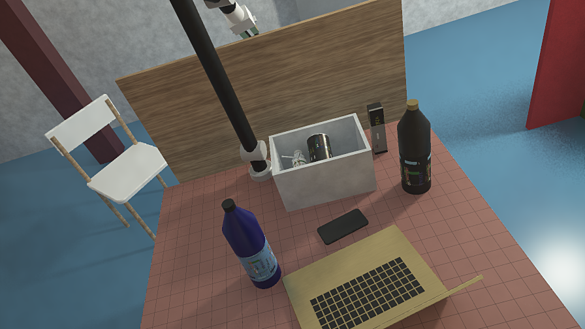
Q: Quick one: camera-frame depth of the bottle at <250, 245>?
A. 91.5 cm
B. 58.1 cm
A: A
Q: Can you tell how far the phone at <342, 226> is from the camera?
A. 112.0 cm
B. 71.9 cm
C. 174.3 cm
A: A
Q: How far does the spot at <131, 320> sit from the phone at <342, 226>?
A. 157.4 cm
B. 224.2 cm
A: A
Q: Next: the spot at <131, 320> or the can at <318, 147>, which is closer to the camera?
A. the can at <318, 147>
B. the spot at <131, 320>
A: A
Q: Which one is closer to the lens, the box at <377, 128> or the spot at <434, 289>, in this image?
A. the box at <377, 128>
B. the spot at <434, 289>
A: B
